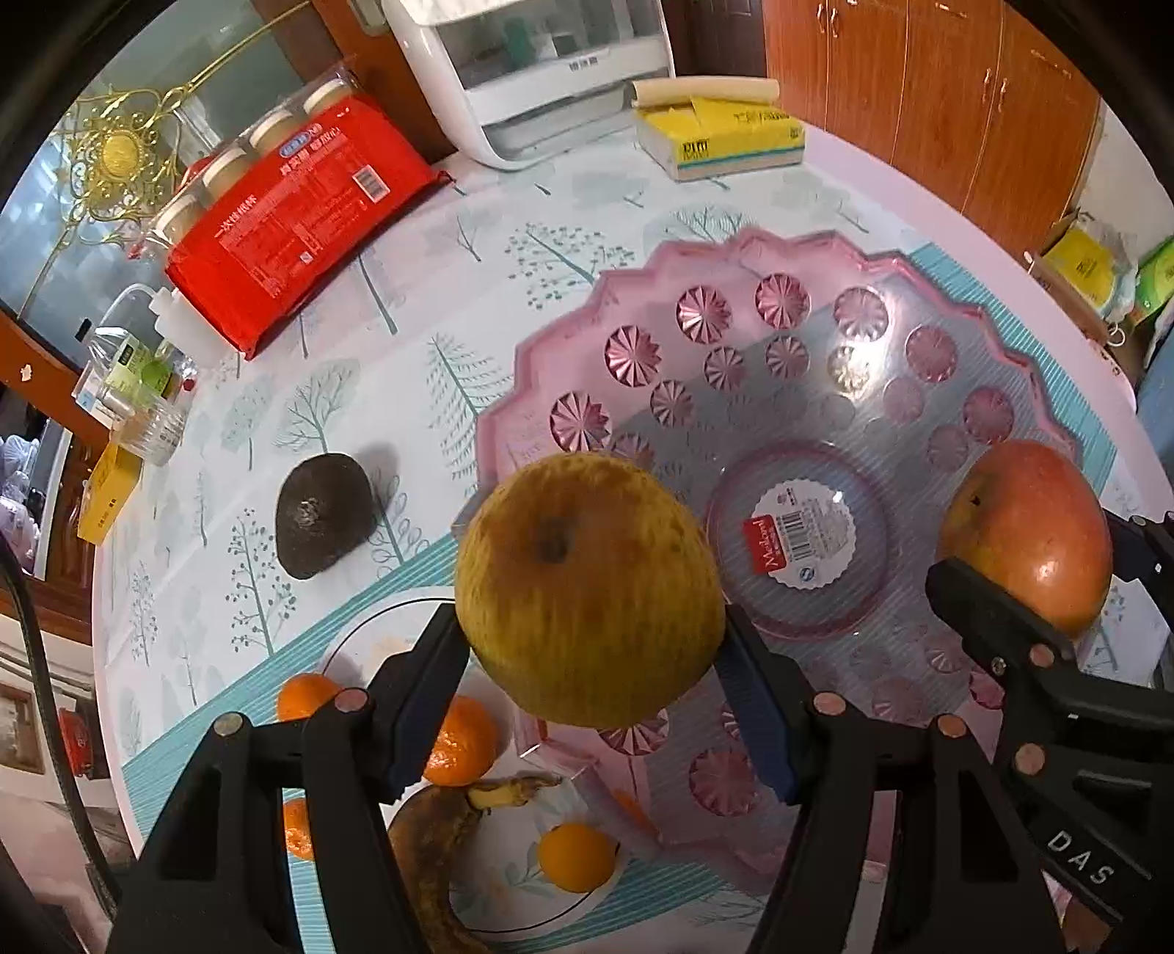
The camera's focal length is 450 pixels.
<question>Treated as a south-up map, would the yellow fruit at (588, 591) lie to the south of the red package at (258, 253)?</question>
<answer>no</answer>
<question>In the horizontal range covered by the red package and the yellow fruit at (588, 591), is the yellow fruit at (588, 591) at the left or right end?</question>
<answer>right</answer>
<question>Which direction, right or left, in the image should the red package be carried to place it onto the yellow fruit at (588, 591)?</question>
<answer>right</answer>
